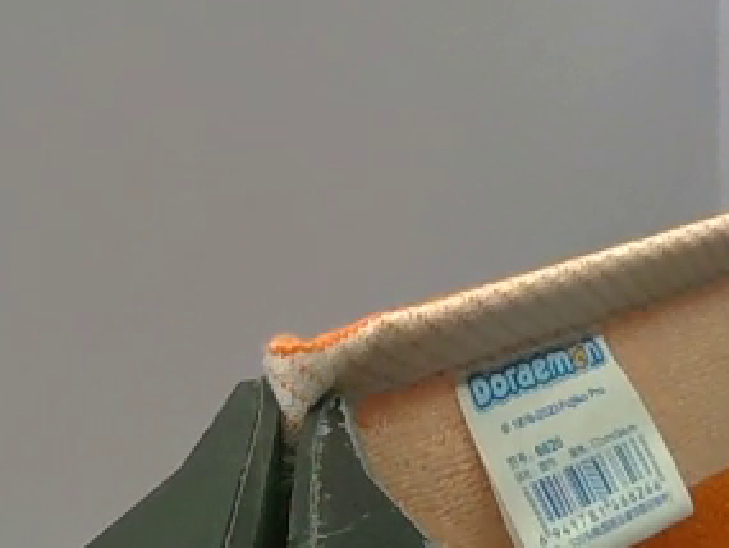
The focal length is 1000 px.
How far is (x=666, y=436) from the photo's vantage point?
0.173 meters

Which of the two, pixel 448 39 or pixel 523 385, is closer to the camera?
pixel 523 385

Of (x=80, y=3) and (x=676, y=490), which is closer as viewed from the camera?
(x=676, y=490)

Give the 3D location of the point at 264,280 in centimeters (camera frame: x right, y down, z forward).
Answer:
(-7.4, 0.4, 73.6)

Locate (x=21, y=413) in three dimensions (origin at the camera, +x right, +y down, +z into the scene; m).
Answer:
(-0.226, 0.091, 0.653)

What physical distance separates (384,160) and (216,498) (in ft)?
2.246

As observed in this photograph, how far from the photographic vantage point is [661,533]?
0.574 ft

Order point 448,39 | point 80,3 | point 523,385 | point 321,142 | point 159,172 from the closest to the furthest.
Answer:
1. point 523,385
2. point 80,3
3. point 159,172
4. point 321,142
5. point 448,39

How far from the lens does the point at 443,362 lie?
0.149m

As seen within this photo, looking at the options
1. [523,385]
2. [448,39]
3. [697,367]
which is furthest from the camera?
[448,39]

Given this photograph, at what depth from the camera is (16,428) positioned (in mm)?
655

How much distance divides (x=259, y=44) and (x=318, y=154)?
9.4 cm

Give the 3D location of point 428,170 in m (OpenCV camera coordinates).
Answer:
(0.051, -0.084, 0.800)

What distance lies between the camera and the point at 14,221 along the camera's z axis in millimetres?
621

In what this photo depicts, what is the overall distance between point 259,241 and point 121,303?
0.364 feet

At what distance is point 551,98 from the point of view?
2.828 ft

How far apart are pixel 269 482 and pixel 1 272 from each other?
0.563 m

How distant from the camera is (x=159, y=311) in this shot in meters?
0.693

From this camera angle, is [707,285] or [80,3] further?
[80,3]

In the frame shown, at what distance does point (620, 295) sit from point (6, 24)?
1.702 ft

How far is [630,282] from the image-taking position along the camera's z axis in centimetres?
17.1

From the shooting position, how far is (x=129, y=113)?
2.121ft

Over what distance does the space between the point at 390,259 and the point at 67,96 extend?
291mm
